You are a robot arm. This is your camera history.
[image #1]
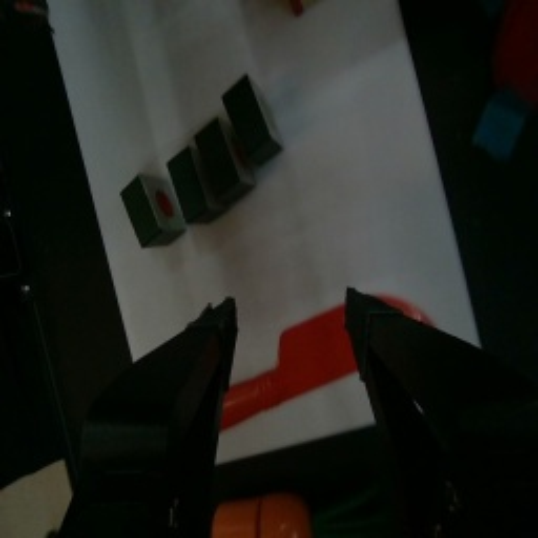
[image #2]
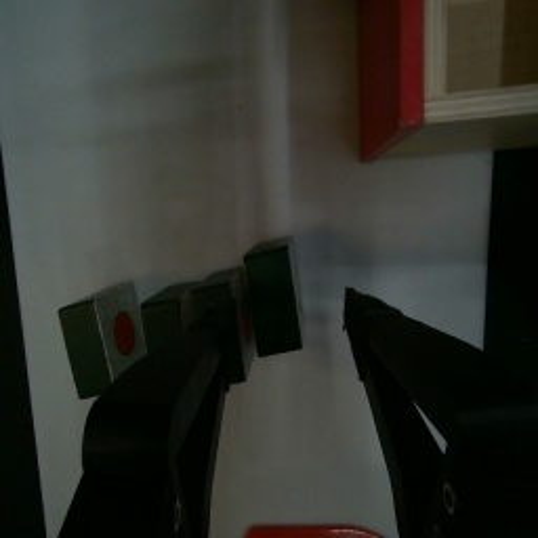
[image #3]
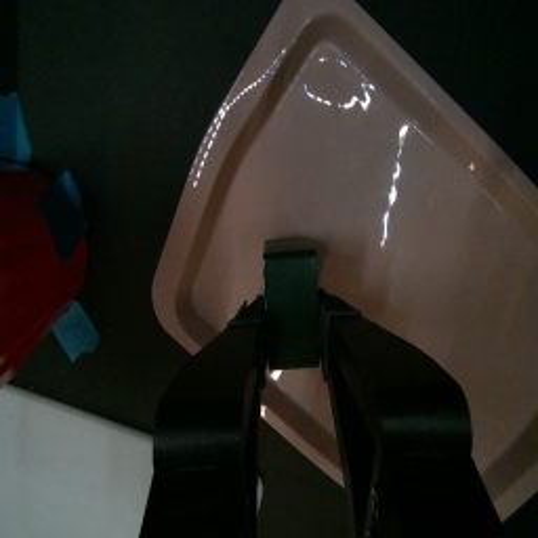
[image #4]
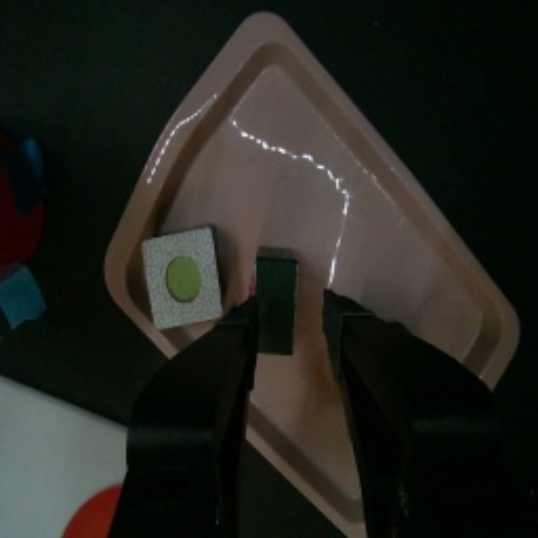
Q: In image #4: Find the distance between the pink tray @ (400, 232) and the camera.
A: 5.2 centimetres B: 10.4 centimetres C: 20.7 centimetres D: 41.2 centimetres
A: C
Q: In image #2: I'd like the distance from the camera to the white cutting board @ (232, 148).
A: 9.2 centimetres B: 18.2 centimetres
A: B
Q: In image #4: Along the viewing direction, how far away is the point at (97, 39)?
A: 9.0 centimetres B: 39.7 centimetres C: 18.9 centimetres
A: C
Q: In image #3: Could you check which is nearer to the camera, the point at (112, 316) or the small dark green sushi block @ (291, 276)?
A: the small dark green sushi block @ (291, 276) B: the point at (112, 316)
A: A
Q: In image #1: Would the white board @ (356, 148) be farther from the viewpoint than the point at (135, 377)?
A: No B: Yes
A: B
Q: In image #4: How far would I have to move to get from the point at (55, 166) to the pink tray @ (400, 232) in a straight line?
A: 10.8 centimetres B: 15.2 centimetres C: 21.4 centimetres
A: C
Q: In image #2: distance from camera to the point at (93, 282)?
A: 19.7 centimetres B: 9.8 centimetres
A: A
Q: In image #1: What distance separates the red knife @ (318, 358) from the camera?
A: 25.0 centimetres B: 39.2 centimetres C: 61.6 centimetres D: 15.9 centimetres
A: A
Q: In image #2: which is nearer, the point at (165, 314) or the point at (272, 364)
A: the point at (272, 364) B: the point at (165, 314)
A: B
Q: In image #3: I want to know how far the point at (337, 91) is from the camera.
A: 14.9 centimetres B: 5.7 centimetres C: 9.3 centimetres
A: A
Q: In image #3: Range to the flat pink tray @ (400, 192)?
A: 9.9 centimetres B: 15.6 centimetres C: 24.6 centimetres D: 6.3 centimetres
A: B
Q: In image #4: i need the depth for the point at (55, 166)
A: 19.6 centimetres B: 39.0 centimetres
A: A
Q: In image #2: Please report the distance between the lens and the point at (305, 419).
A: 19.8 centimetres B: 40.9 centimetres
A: A
